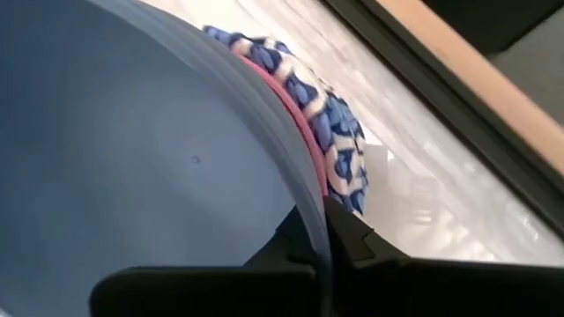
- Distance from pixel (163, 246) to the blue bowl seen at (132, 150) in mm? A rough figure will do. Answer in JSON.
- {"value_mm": 47}
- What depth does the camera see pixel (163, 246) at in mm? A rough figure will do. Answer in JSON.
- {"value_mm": 133}
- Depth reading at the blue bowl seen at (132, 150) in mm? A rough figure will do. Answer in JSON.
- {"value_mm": 125}
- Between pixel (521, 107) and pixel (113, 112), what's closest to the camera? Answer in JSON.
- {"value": "pixel (113, 112)"}
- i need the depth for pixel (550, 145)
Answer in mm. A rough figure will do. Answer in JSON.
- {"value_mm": 162}
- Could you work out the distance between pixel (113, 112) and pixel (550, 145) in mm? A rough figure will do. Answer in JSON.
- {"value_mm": 229}
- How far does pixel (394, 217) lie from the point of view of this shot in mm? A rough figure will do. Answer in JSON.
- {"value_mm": 200}
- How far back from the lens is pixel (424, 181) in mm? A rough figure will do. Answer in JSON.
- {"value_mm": 195}
